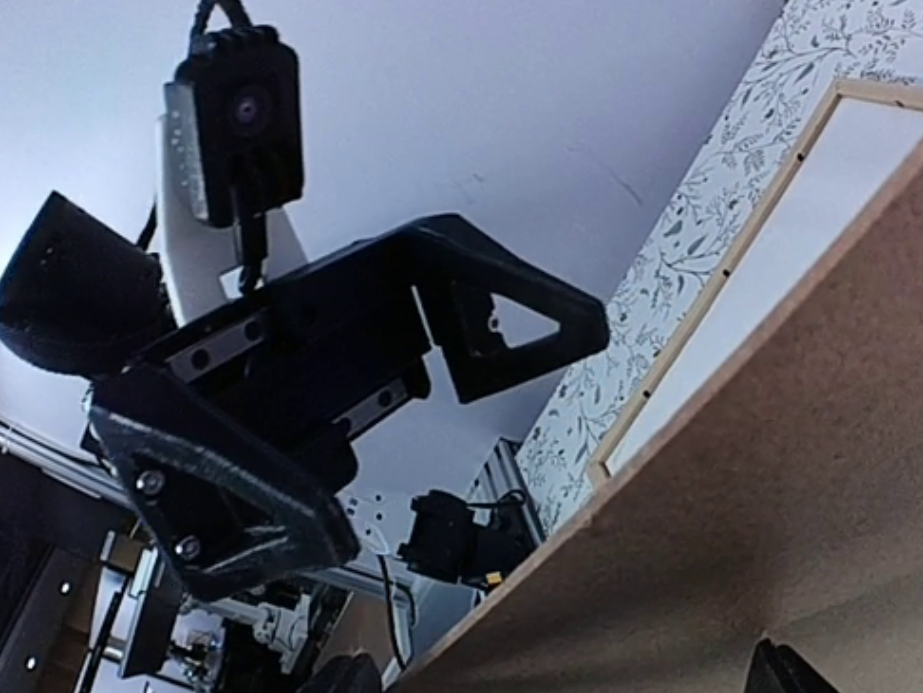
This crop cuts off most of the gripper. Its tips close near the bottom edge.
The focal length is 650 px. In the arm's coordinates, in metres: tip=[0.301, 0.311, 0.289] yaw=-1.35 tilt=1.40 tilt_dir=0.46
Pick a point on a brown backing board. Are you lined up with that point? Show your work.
Brown backing board: at (904, 486)
Spot straight below the gripper: (560, 686)
Error right in the image ~ 0.058 m
Error up in the image ~ 0.008 m
Image right, in the arm's axes = (cos(yaw), sin(yaw)) = (cos(-1.35), sin(-1.35)) = (0.219, -0.976)
Image up, in the arm's axes = (-sin(yaw), cos(yaw)) = (0.976, 0.219)
Move = error right * image right + error up * image up = 0.058 * (0.219, -0.976) + 0.008 * (0.976, 0.219) = (0.021, -0.055) m
Goal = tip + move = (0.301, 0.311) + (0.021, -0.055) = (0.322, 0.256) m
Length of the move = sqrt(0.021**2 + (-0.055)**2) = 0.059 m
Lined up (within 0.02 m)? 0.059 >= 0.02, so no
